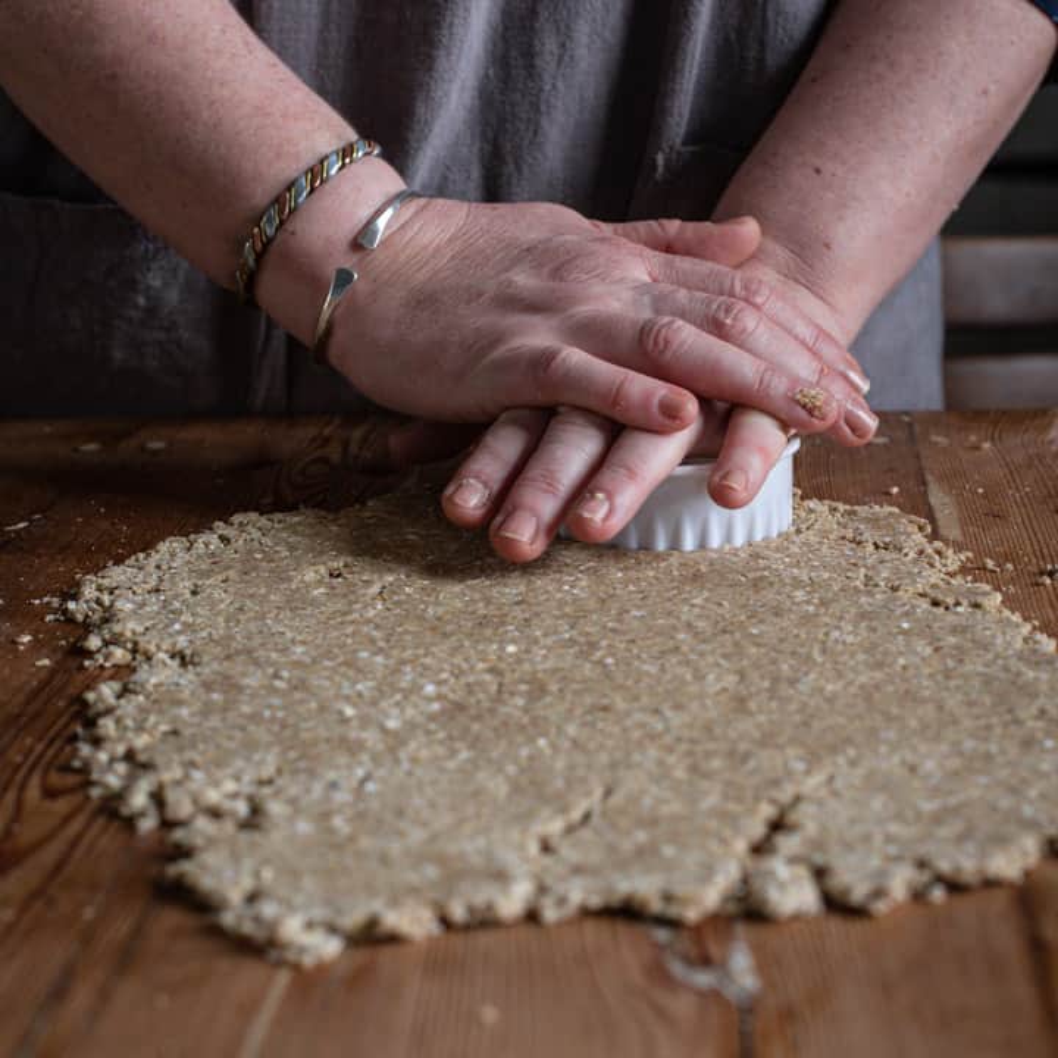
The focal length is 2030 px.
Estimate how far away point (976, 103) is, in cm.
66.5
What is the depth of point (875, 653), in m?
0.493
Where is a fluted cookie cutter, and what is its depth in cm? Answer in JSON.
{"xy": [704, 516], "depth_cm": 55.9}
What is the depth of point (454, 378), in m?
0.579
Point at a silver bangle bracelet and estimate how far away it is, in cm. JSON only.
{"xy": [351, 274], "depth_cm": 59.6}
